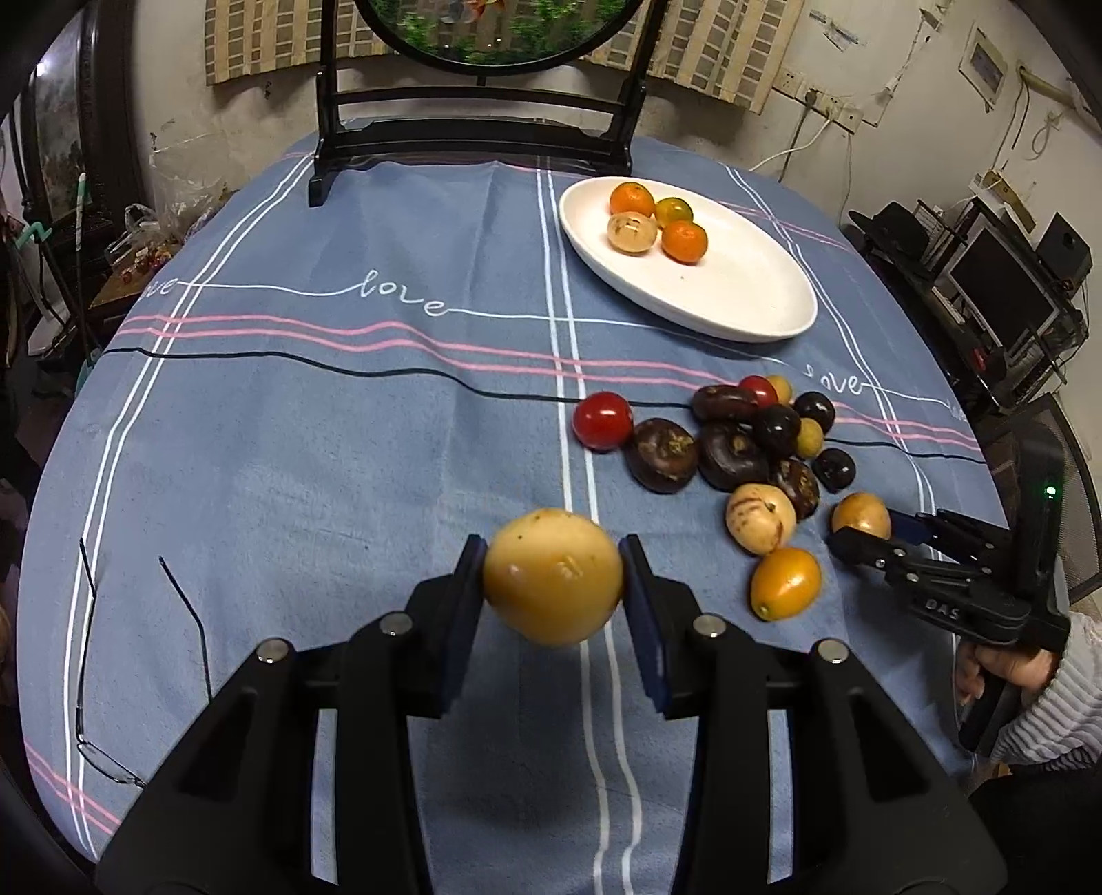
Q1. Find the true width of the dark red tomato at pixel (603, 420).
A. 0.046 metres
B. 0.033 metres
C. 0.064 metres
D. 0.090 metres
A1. B

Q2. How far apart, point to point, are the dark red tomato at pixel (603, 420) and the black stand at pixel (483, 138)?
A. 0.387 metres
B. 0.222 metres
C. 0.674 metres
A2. A

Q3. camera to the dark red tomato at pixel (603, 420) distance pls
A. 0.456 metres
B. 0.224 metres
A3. B

